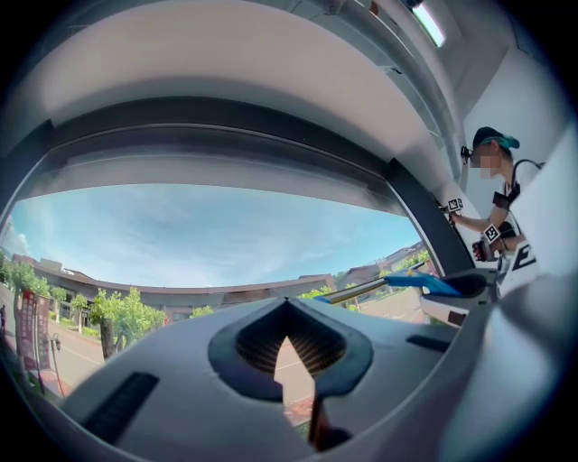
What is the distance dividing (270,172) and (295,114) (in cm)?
22.4

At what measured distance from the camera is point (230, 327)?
0.061 metres

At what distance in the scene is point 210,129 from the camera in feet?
1.007

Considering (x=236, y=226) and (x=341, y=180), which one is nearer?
(x=236, y=226)

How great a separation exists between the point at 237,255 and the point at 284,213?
20.4cm

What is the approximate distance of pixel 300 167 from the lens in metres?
0.514

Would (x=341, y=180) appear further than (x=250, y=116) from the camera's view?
Yes

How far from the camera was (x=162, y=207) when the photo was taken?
0.334 m

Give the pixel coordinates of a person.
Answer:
[496, 207]

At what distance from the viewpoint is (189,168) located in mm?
387

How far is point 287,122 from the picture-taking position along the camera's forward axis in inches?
14.40

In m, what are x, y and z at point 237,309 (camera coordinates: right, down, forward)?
(-0.033, 0.052, 0.080)

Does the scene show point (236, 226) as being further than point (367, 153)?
No

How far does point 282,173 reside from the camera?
0.500 metres

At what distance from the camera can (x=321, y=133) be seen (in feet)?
1.364

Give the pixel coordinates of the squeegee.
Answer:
[421,282]

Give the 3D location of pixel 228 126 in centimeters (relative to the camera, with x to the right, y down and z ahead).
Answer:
(-17.1, -30.4, 31.6)

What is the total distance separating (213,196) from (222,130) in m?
0.204

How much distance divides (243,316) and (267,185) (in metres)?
0.450
